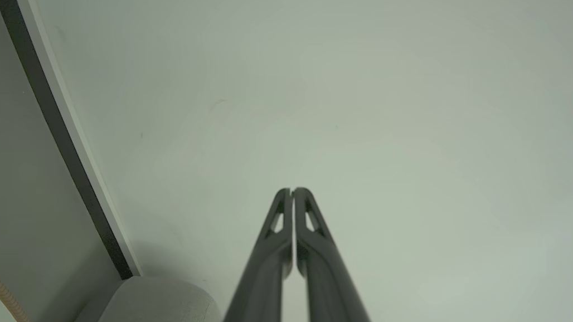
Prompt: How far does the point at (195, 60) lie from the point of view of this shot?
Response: That's 0.506 metres.

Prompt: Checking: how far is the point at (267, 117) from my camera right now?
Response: I'd say 0.557 metres.

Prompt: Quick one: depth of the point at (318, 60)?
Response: That's 0.505 metres.

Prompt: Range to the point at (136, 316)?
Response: Roughly 0.575 metres from the viewpoint.

